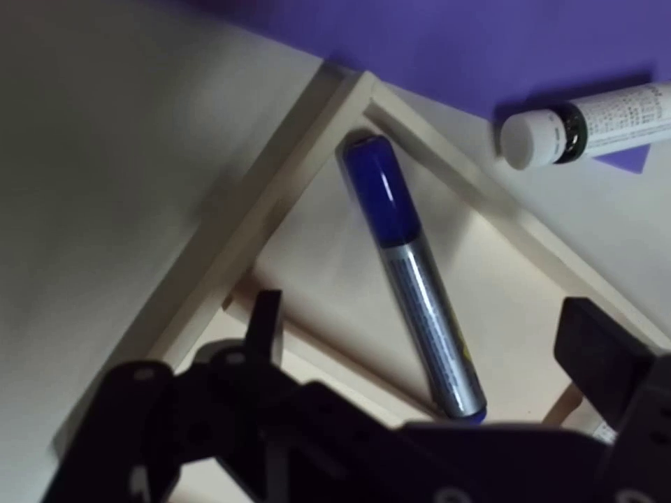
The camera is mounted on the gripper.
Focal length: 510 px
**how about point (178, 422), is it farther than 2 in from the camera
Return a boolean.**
True

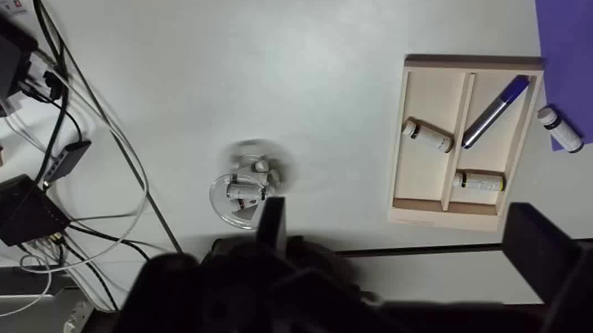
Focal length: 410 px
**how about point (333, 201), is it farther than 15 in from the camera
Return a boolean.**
True

